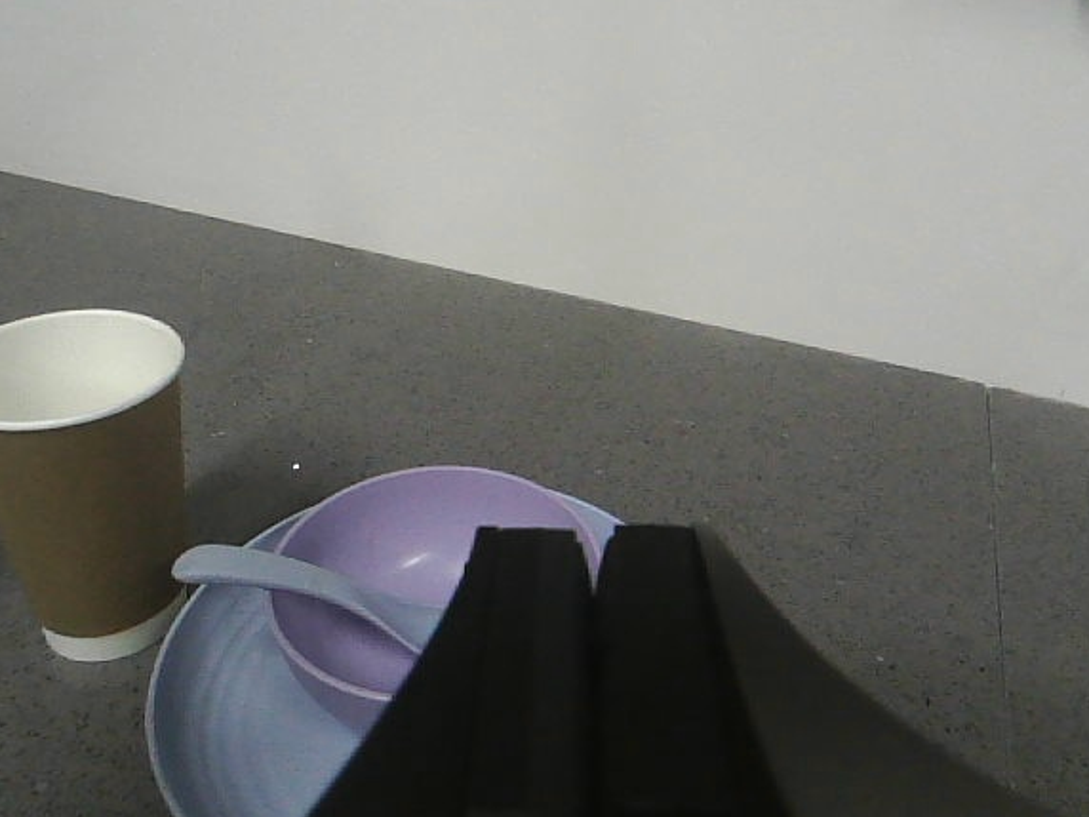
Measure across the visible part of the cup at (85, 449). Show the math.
Real span ≈ 14.6 cm
Opposite edges: (85, 309), (85, 659)
Apparent span = 659 − 309 = 350 px
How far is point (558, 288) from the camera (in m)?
0.745
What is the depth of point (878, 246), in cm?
64.7
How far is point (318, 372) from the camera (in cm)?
61.5
